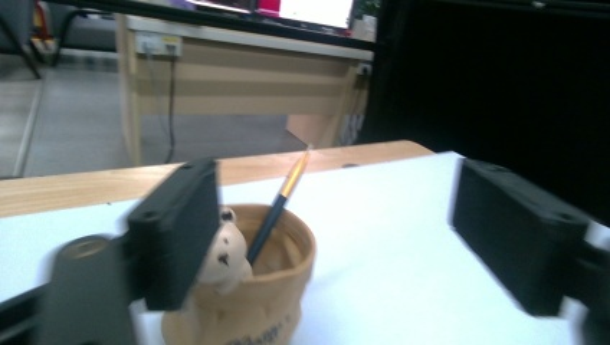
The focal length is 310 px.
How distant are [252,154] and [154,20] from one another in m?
0.924

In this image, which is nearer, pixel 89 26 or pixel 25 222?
pixel 25 222

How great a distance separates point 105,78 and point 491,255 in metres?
3.455

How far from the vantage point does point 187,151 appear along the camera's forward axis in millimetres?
1857

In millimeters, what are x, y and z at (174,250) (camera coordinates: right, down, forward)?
(-28, 17, 66)

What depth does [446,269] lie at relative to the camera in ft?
0.999

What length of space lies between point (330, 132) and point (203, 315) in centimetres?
190.6

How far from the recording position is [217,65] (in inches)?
57.23

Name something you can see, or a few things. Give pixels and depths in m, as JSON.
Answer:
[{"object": "tan holder", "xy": [252, 295], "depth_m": 0.151}, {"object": "orange ferrule", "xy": [292, 178], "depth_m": 0.209}]

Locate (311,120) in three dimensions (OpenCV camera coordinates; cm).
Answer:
(4.7, -36.6, 218.3)

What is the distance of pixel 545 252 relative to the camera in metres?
0.064

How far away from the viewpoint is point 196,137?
80.37 inches

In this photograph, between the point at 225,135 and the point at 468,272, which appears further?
the point at 225,135

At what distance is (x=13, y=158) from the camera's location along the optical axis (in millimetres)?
1509

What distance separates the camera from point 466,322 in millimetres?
251

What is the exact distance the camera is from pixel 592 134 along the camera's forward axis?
91.7 centimetres

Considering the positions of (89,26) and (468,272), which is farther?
(89,26)

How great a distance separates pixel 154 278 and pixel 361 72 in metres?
1.888
